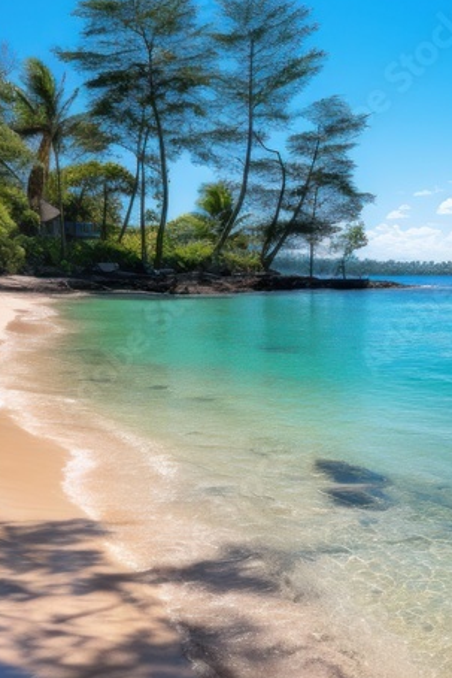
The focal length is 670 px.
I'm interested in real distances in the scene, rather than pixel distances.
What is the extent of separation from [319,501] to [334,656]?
112 inches

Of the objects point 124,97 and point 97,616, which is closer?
point 97,616

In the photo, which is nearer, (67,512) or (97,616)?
(97,616)

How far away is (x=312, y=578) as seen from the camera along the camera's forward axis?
4.67 metres

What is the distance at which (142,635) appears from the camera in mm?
3683

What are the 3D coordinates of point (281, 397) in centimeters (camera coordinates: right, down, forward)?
(105, 110, 1240)

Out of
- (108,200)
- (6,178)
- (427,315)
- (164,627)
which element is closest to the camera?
(164,627)

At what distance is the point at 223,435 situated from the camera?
9096 mm

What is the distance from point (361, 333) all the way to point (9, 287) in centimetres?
2094

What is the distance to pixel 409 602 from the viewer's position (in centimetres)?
435

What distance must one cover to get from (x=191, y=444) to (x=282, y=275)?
51694 mm

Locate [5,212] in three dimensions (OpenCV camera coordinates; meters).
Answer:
(-10.08, -5.80, 31.84)

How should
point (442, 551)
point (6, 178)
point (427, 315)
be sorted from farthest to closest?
point (6, 178), point (427, 315), point (442, 551)

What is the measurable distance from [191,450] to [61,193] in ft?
157

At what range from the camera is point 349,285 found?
6551cm

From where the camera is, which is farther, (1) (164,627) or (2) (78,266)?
(2) (78,266)

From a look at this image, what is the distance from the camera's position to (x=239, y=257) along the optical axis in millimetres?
58966

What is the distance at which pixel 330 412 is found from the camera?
11.1 meters

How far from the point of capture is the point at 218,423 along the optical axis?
9.86 metres

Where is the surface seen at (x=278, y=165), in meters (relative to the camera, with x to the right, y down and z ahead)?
(4.66, -15.07, 58.33)

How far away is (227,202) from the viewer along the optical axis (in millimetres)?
63577

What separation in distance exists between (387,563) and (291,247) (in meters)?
59.0

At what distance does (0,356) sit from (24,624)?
12.5m
